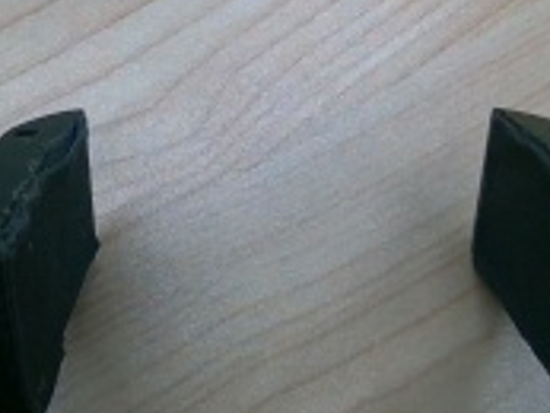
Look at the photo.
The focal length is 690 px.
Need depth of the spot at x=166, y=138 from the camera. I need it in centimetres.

11

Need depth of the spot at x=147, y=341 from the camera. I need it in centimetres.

10

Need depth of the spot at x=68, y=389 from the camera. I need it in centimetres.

10

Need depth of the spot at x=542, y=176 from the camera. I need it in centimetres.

8

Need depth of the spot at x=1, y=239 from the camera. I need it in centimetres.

7

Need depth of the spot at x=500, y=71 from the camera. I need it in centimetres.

12

